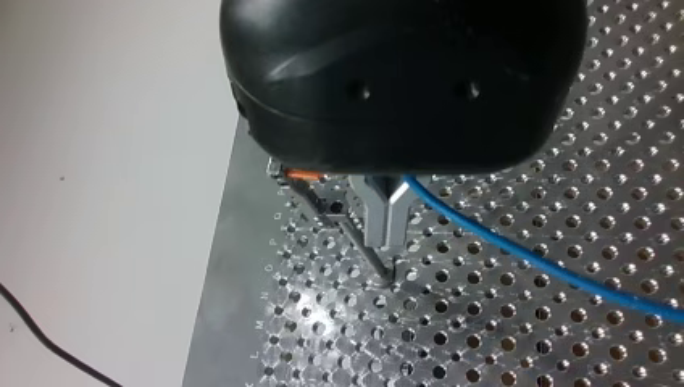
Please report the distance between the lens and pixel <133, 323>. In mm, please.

364 millimetres

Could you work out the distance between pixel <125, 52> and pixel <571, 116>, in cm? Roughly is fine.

41 centimetres

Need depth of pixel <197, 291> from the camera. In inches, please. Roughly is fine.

14 inches

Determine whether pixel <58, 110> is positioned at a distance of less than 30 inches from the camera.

yes

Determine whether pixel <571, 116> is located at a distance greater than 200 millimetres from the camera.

yes

